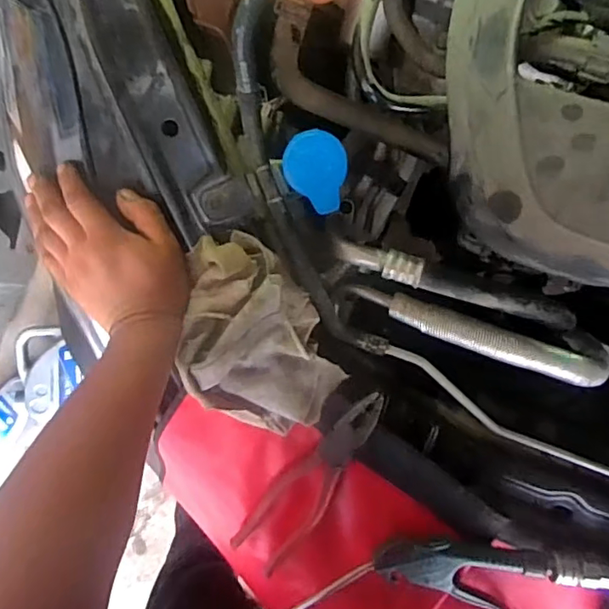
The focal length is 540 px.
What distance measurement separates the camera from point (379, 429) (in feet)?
1.580

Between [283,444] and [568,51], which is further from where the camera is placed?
[283,444]

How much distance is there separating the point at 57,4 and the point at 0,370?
1230 mm

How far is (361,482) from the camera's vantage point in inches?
19.27

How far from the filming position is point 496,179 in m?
0.363

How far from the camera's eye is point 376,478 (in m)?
0.485

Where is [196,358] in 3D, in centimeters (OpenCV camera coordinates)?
(-8.8, 4.4, 44.1)

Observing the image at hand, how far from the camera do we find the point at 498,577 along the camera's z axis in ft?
1.688

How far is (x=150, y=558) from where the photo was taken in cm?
146.1

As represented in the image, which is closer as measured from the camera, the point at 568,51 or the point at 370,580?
the point at 568,51

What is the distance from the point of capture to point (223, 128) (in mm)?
441

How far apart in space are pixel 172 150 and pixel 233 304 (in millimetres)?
130

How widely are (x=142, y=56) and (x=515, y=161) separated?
0.276 metres

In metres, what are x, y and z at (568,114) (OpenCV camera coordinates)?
(0.164, -0.118, 0.339)

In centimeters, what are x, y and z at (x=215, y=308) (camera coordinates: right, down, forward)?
(-7.2, 0.3, 44.1)

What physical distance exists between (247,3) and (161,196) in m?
0.162

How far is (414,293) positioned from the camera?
0.483 metres

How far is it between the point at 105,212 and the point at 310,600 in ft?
1.294

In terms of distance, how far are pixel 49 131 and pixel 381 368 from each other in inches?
13.68

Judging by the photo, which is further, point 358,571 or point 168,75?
point 358,571

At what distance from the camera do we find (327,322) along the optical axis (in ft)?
1.558

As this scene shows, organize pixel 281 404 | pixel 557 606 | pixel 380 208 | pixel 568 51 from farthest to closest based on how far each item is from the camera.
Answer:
pixel 380 208, pixel 557 606, pixel 281 404, pixel 568 51

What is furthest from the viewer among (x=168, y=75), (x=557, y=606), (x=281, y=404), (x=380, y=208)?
(x=380, y=208)
